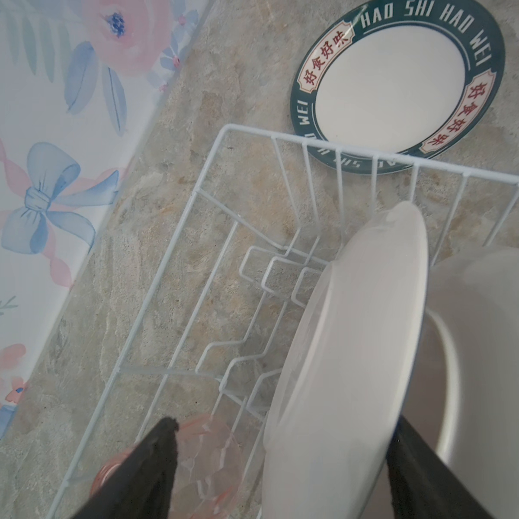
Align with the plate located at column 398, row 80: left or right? right
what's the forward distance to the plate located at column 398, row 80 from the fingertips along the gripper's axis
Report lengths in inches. 11.4
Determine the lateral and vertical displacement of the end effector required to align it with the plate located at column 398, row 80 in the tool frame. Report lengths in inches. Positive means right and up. [5.2, 4.5]
